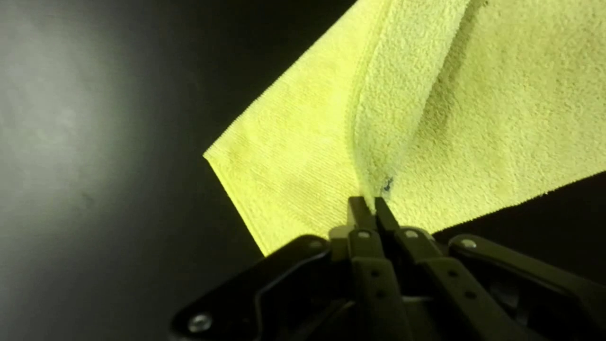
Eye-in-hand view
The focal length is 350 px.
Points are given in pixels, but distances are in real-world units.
How distant is the point at column 454, row 73 from the point at column 217, row 271? 23.3 centimetres
What's the depth to the point at column 548, row 133? 20.3 centimetres
Under 40 centimetres from the camera, the point at column 217, row 271? Yes
Next, the distance between the point at column 488, row 111 and the point at column 535, row 100. 2.7 centimetres
Work out how far the point at column 488, row 111 is from the camera's viewpoint. 20.3 centimetres
distance from camera to the point at column 454, row 73? 20.5 centimetres
What is the distance between the camera and the point at column 26, row 209? 27.0 centimetres
